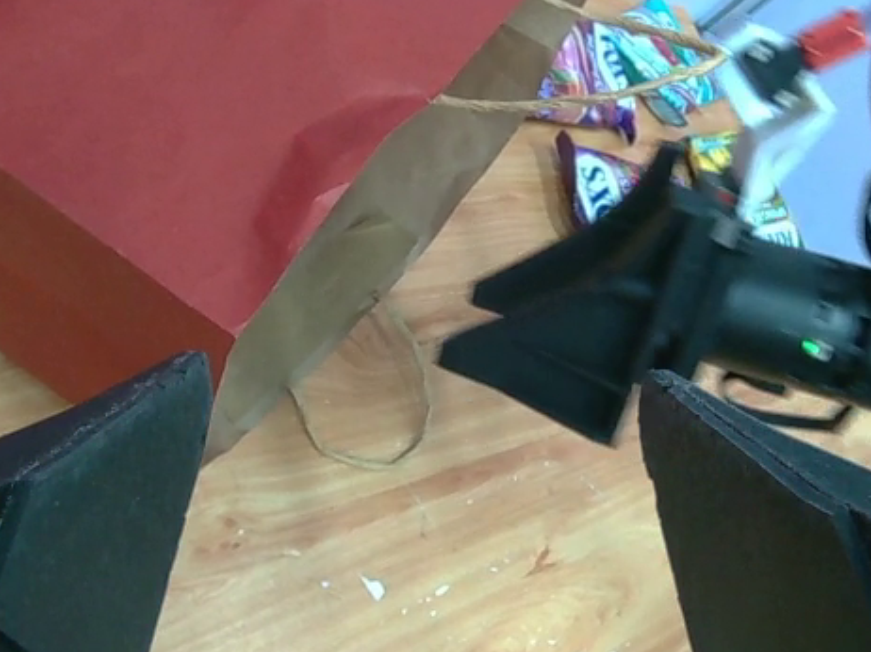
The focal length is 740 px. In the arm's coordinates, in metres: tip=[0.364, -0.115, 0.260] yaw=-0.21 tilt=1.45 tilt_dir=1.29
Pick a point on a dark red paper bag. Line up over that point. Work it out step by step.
Dark red paper bag: at (131, 78)
Going straight down, the gripper lands at: (150, 569)
Offset right in the picture: about -0.070 m
Offset up in the picture: about 0.125 m
Picture right, in the arm's axes = (cos(yaw), sin(yaw)) = (cos(-0.21), sin(-0.21)) = (0.978, -0.208)
Picture up, in the arm's axes = (-sin(yaw), cos(yaw)) = (0.208, 0.978)
Move = offset right * picture right + offset up * picture up = -0.070 * (0.978, -0.208) + 0.125 * (0.208, 0.978) = (-0.042, 0.137) m
Target = tip + move = (0.364, -0.115) + (-0.042, 0.137) = (0.322, 0.022) m
Distance to move = sqrt((-0.042)^2 + 0.137^2) = 0.143 m
Lined up before the move (within 0.02 m)? 0.143 >= 0.02, so no
